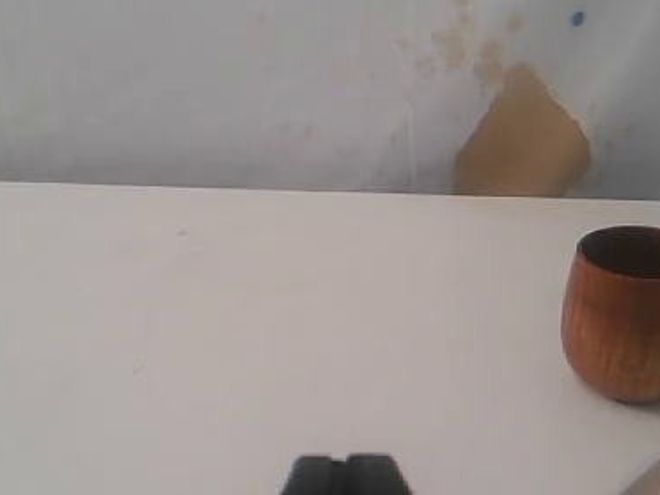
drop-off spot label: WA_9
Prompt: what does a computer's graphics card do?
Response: it renders the images and video that show up on the screen.

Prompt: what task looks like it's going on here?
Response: it's not clear, but the gripper may be about to reach for the cup.

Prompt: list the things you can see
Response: wooden-looking cup, white table, stained wall, dark gripper tips

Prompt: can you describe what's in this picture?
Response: a brown wood-grain cup sits at the right side of a white table, in front of a pale wall with a tan patch, and dark gripper tips show at the bottom.

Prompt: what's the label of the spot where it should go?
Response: WA_9

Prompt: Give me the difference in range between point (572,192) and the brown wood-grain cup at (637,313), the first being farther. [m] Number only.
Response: 0.327

